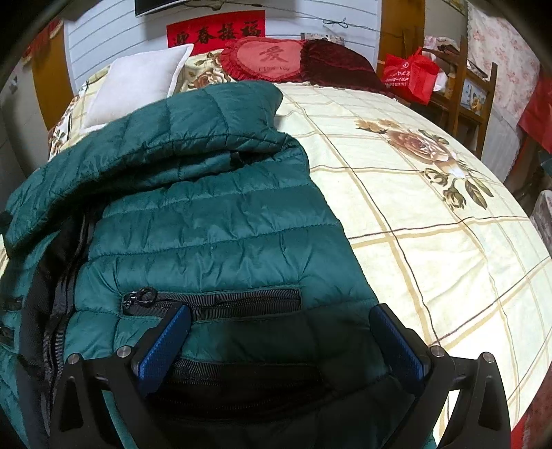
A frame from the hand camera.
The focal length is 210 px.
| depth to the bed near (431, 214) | 17.0 centimetres. |
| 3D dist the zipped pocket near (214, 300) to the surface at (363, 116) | 42.2 centimetres. |
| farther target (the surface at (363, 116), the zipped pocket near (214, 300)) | The surface at (363, 116). |
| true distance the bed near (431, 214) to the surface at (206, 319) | 21.3 centimetres. |
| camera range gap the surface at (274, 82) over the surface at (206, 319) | 63.3 centimetres. |
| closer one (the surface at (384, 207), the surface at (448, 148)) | The surface at (384, 207). |
